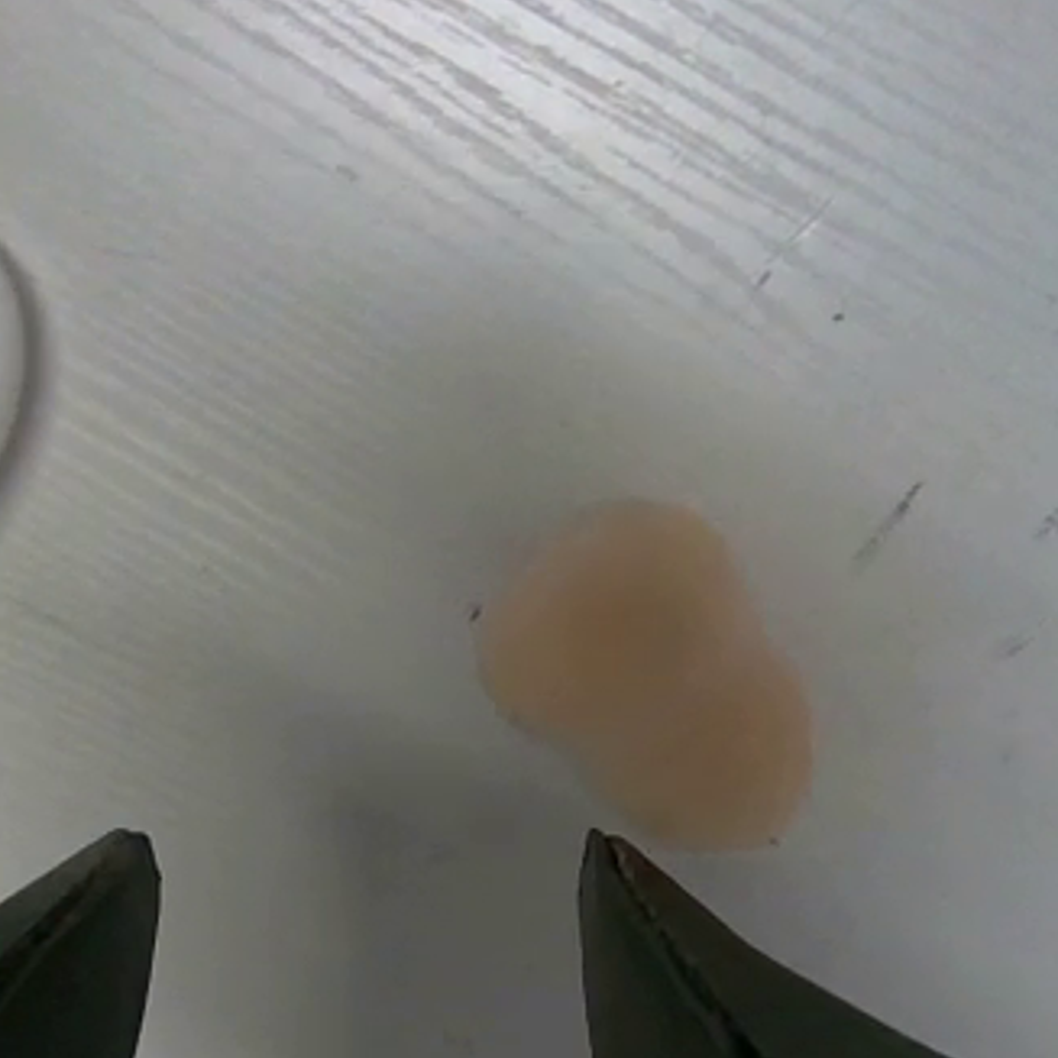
1. I'm wondering whether the round pale puff @ 629,651 is less wide than 2 centimetres.
nope
2. What's the distance to the round pale puff @ 629,651 from the camera position? Reply in plain English.
From the lens, the round pale puff @ 629,651 is about 16.9 centimetres away.
